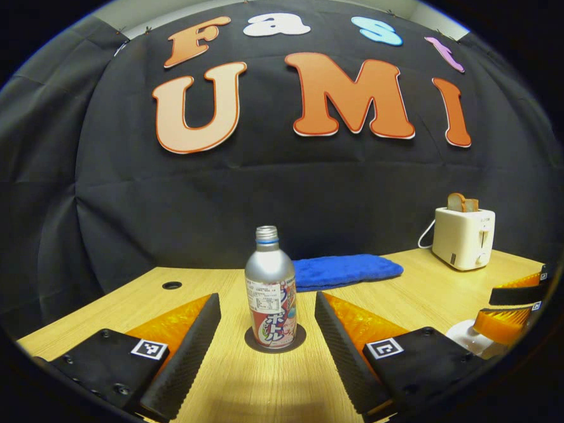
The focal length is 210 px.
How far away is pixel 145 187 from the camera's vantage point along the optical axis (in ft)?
1.550

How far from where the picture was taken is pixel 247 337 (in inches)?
9.21

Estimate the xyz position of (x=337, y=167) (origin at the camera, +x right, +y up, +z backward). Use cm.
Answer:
(14.1, 12.4, -48.9)

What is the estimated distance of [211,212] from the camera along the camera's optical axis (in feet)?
1.655

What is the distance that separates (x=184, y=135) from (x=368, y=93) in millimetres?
523

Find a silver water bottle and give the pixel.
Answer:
[271,290]

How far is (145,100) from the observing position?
428 mm

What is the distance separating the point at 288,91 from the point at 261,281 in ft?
1.677

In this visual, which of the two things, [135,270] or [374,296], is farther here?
[135,270]

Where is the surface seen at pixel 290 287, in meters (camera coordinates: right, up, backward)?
(0.011, -0.095, -0.211)

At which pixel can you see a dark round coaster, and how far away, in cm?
(294,343), 21.7 cm

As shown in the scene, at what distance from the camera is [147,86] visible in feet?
1.373

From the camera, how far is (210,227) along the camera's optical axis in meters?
0.512

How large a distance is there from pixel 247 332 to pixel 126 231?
50.6 cm

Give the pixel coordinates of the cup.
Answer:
(464,338)

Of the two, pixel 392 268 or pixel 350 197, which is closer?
pixel 392 268

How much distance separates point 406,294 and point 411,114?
1.822 ft

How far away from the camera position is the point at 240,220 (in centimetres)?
51.3

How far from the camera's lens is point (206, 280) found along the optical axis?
449mm

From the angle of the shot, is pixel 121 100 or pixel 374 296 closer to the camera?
pixel 374 296
